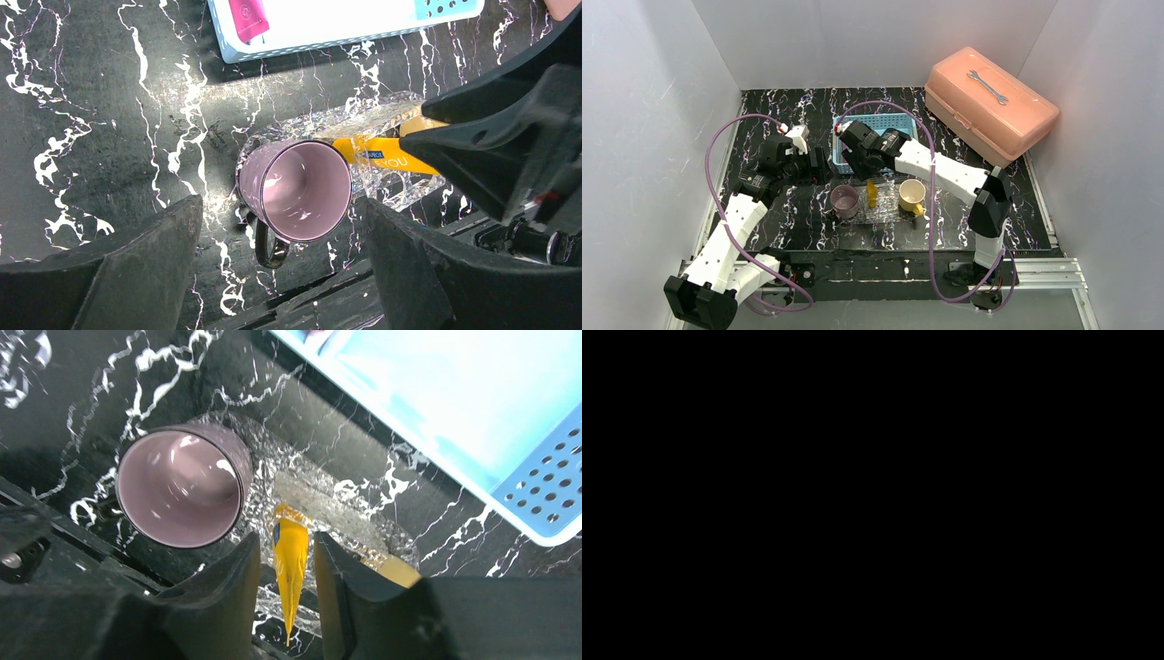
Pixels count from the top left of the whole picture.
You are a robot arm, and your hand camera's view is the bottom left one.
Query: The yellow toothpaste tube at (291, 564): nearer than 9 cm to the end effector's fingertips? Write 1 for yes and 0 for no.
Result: 1
